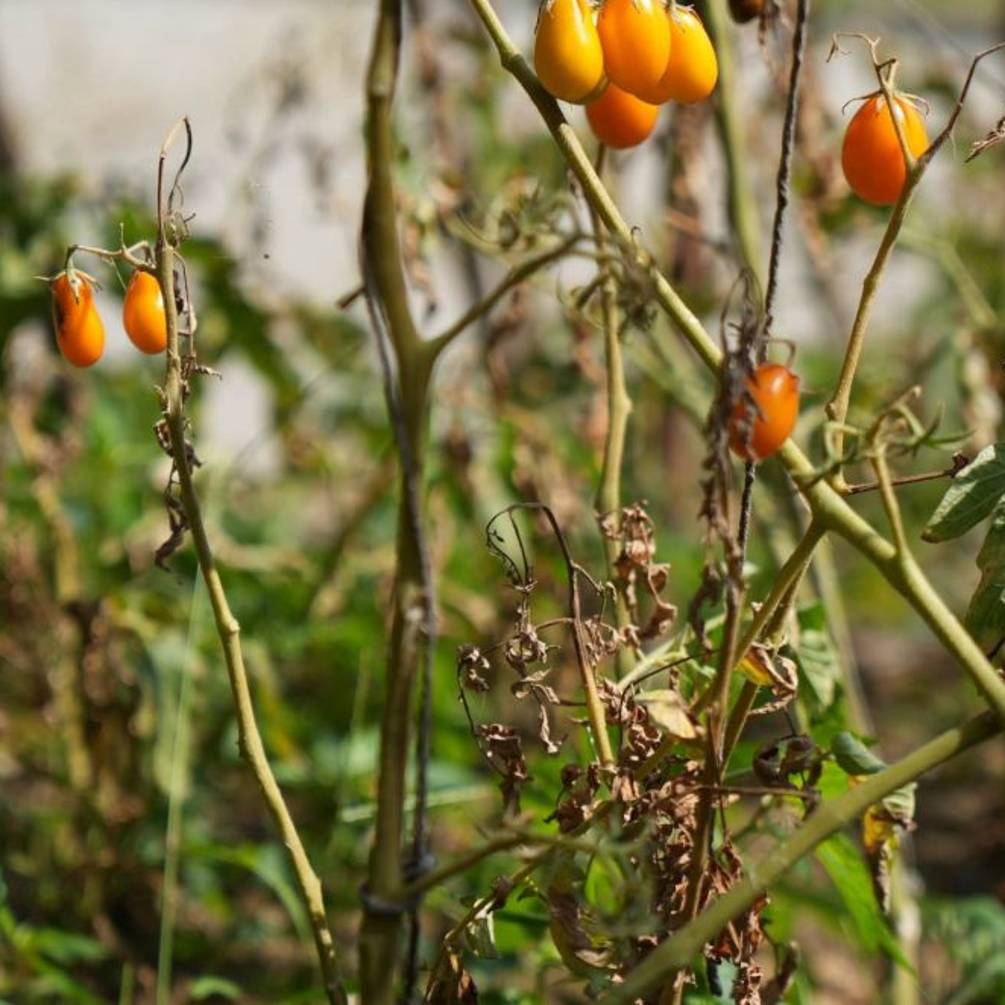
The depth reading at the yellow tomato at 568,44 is eight hundred thirty-five millimetres.
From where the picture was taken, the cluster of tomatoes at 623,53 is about eight hundred fifty-seven millimetres away.
